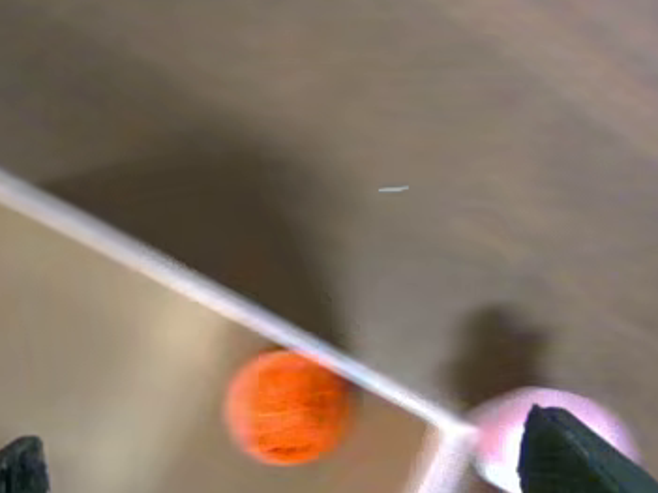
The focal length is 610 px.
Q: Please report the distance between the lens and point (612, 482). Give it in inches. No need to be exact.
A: Point (612, 482) sits about 3in away.
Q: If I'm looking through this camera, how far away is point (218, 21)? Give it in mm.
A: 289mm from the camera.
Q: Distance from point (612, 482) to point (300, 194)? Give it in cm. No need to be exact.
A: Roughly 24cm in a straight line.
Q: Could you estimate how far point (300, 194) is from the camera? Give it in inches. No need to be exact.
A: Close to 12in.
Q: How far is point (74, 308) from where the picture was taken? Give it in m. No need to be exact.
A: It's 0.27m away.
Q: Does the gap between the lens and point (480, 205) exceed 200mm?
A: Yes.
